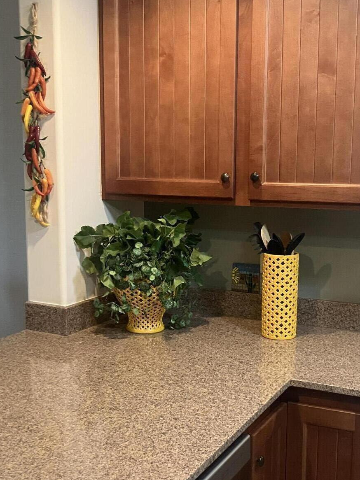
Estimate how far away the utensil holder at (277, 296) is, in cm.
232.8
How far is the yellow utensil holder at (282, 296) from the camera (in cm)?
232.8
